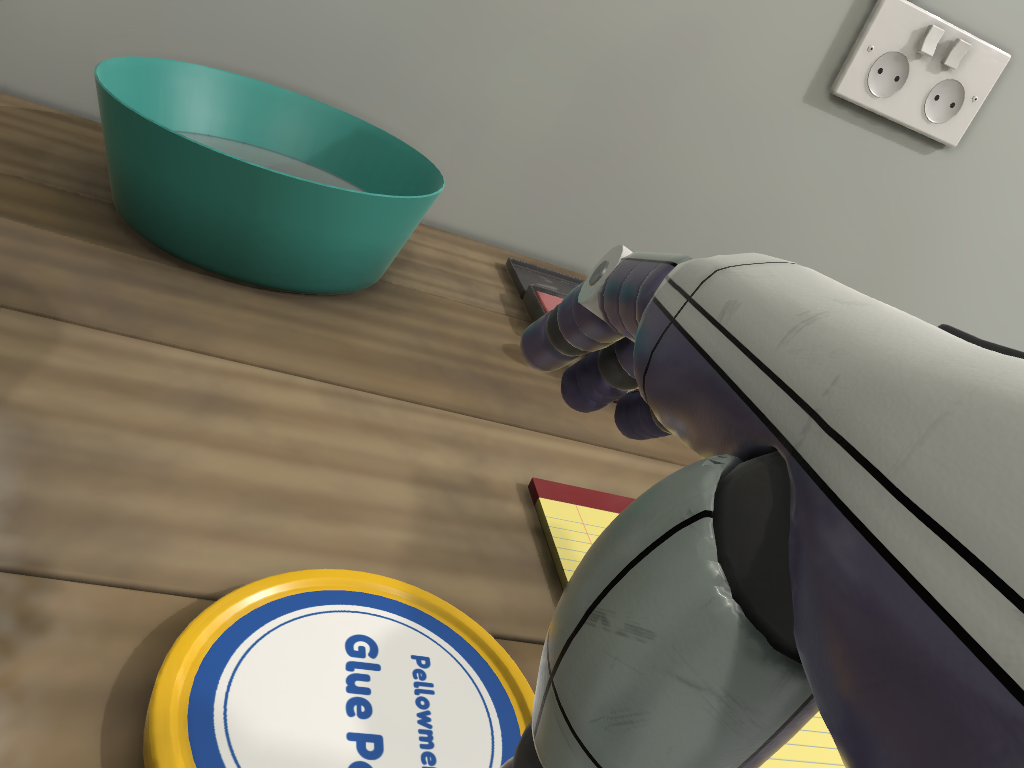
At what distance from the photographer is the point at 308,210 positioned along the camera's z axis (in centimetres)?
42.8

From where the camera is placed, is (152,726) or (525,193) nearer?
(152,726)

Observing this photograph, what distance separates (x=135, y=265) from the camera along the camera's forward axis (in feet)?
1.41

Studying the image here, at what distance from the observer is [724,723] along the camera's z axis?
8.3 cm

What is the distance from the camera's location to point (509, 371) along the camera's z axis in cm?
49.2

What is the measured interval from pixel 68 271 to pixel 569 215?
42.8cm

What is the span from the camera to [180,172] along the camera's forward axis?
1.360 feet

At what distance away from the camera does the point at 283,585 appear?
0.856 ft

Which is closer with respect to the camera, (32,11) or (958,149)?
(32,11)

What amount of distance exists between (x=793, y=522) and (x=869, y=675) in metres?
0.02

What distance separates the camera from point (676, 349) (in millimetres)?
111

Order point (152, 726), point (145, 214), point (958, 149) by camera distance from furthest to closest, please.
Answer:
point (958, 149), point (145, 214), point (152, 726)

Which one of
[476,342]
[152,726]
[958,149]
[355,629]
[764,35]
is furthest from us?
[958,149]

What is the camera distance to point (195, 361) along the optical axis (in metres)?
0.37

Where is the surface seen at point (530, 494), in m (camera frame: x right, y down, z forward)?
(0.009, 0.052, 0.380)

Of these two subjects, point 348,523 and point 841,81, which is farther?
point 841,81

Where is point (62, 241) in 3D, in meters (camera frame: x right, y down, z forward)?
(-0.236, -0.075, 0.423)

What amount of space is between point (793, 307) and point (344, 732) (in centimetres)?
18.4

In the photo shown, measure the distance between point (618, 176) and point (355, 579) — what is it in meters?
0.52

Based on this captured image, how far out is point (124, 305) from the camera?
0.39 metres

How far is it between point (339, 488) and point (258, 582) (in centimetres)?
7.6

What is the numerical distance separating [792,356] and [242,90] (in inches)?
22.37

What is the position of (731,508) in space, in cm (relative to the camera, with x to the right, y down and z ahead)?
(2.3, 1.3, 8.3)
